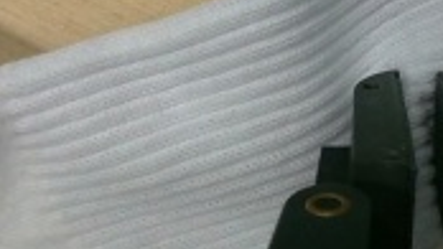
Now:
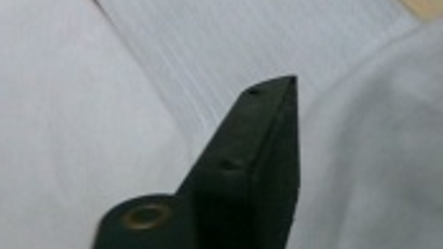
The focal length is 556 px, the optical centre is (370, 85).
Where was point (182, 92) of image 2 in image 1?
out of view
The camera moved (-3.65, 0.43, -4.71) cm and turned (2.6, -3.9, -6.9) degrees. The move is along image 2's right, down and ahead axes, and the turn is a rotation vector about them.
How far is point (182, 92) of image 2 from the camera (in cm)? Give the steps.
In image 1: out of view, so can't triangulate
Depth by eye ≈ 16.6 cm
